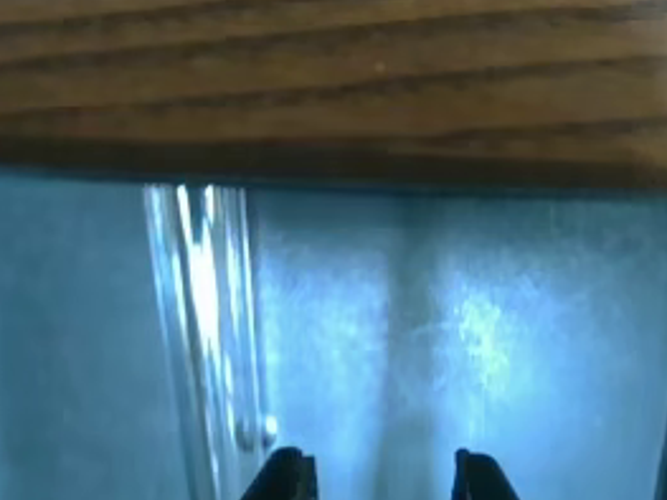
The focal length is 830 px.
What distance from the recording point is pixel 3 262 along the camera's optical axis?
0.162 meters

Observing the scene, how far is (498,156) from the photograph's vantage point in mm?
144

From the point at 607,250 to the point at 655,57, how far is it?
0.113ft

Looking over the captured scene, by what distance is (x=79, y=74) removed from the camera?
14.8cm

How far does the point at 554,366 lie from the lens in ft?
0.509

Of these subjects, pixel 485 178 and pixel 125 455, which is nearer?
pixel 485 178

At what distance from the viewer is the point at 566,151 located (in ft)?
0.468

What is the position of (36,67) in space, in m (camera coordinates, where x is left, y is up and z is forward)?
(0.052, 0.032, 0.148)

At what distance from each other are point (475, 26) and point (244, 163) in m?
0.047

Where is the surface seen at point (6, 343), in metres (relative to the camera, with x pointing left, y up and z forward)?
(0.064, -0.019, 0.168)

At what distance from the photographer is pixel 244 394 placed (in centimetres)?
16.5

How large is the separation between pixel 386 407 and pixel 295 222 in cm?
4.1

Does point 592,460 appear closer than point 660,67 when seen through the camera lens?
No

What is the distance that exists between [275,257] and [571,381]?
61 mm

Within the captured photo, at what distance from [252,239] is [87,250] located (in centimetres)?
3.2

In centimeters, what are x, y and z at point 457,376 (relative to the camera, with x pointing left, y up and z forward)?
(-2.4, -2.4, 15.8)

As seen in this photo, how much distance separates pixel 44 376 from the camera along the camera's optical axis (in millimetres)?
170

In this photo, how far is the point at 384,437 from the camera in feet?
0.540

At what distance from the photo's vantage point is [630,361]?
15.3 centimetres

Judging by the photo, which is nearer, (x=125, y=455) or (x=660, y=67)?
(x=660, y=67)
